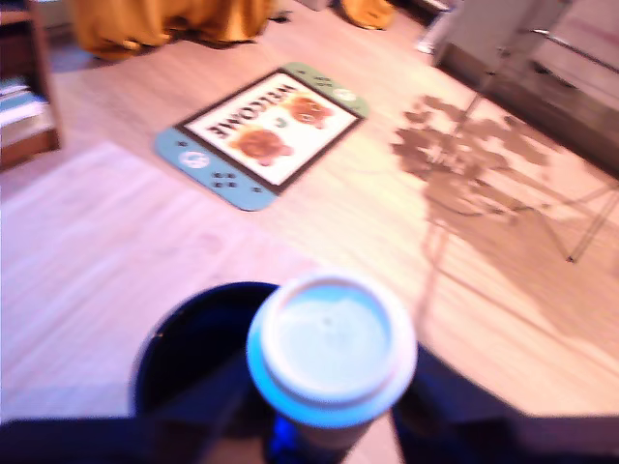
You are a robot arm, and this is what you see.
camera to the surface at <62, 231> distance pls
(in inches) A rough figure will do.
about 11 in
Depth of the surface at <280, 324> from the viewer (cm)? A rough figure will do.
about 10 cm
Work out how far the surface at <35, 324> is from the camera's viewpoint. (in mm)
about 243 mm
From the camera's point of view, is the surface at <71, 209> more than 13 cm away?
yes
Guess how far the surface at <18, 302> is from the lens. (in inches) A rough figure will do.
about 10 in
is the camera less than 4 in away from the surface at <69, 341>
no
